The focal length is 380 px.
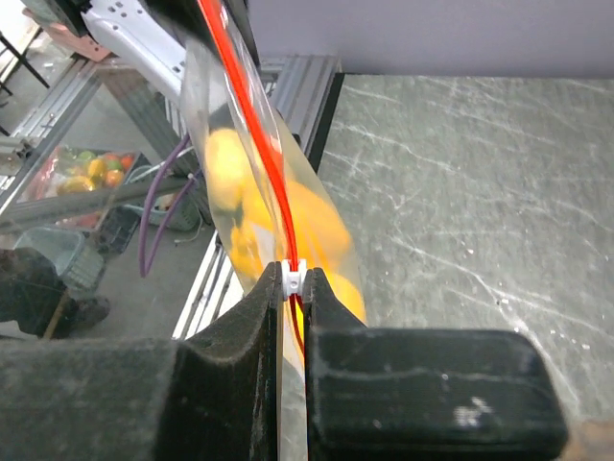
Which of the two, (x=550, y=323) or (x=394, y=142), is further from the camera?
(x=394, y=142)

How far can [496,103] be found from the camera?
0.56 meters

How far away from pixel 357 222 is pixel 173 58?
11.33 inches

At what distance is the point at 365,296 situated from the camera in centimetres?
43.8

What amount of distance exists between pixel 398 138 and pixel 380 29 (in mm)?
193

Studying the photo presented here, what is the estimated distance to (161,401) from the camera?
0.03 metres

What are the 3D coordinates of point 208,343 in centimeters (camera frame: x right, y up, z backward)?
(-2.2, -2.4, -7.7)

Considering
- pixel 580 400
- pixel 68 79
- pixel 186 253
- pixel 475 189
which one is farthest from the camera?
pixel 68 79

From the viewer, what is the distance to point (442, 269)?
0.44m

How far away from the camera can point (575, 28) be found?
0.53m

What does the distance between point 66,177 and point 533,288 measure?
75.9 centimetres

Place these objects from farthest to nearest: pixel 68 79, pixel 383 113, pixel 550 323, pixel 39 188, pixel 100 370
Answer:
pixel 68 79 → pixel 39 188 → pixel 383 113 → pixel 550 323 → pixel 100 370

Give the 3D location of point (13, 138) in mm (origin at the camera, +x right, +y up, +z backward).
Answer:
(-544, 161, -675)

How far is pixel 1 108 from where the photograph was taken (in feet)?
7.49

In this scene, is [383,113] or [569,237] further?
[383,113]

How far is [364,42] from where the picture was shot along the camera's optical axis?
2.056 ft

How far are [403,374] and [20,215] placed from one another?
2.579ft

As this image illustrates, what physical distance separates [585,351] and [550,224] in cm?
14.8

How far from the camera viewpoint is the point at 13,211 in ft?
2.10

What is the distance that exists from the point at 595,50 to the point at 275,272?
653 millimetres

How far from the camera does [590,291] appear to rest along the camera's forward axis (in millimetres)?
399

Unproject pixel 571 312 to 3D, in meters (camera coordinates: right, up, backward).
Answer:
(0.270, -0.089, -0.392)

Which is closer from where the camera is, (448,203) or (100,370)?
(100,370)
